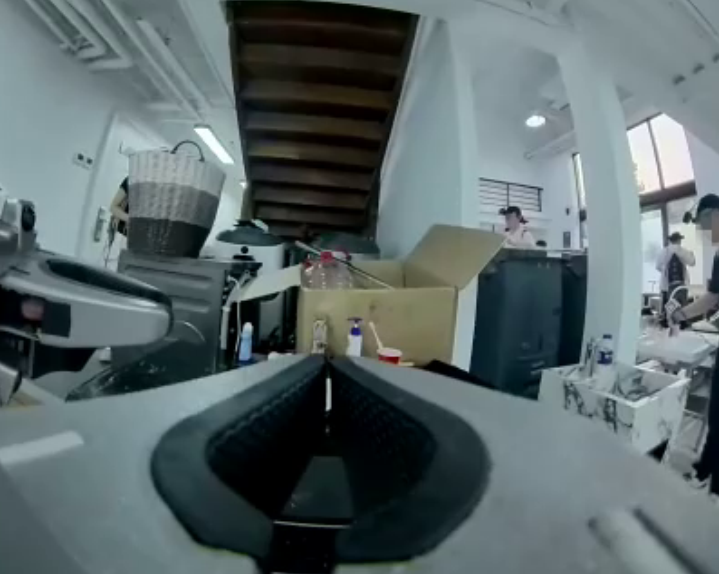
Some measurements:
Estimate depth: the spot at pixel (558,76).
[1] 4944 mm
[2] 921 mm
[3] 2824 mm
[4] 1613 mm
[4] 1613 mm
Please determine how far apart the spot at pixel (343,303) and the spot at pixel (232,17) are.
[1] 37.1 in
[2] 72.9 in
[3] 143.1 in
[2] 72.9 in
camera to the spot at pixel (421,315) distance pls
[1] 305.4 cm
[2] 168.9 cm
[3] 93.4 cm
[3] 93.4 cm
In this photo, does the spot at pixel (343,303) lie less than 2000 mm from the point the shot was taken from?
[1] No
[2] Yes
[2] Yes
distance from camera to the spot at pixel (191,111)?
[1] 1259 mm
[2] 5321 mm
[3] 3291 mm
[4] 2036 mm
[4] 2036 mm
